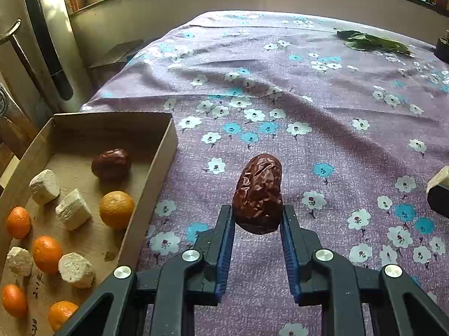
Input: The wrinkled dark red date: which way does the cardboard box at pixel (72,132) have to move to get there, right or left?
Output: right
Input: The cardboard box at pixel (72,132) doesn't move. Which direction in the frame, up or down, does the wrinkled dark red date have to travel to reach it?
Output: up
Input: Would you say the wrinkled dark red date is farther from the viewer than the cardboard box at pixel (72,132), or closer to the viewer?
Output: closer
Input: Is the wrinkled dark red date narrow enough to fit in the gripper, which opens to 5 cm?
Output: yes
